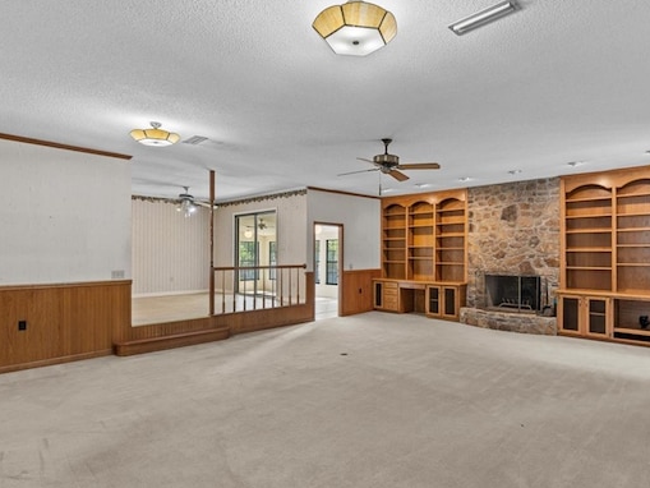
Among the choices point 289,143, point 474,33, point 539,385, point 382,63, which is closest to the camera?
point 474,33

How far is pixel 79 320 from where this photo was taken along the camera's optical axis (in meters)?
5.92

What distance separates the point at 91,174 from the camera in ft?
20.0

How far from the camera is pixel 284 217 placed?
9.58 m

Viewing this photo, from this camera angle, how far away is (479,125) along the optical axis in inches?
176

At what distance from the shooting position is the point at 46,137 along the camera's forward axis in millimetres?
5465

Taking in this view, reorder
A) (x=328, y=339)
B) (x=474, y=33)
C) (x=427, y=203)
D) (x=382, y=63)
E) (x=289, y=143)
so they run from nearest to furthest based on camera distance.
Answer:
(x=474, y=33) → (x=382, y=63) → (x=289, y=143) → (x=328, y=339) → (x=427, y=203)

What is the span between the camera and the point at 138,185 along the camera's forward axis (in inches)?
374

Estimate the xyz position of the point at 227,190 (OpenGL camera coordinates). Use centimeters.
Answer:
(-229, 126, -990)

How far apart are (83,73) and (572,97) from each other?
13.9 feet

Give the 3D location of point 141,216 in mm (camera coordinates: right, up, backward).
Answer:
(-4816, 715, -11089)

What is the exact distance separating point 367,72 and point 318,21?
950mm

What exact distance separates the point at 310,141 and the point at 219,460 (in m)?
3.77

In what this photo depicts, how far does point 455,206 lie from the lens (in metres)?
9.27

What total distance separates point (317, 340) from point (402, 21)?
17.6 ft

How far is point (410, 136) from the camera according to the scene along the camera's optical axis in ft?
16.0

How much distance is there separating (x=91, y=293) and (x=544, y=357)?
6.56 meters

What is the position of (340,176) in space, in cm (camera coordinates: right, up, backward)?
(31, 126, -763)

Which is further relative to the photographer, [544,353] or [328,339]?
[328,339]

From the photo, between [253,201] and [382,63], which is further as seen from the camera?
[253,201]

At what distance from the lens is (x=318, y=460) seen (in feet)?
9.40

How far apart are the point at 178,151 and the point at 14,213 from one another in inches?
84.2
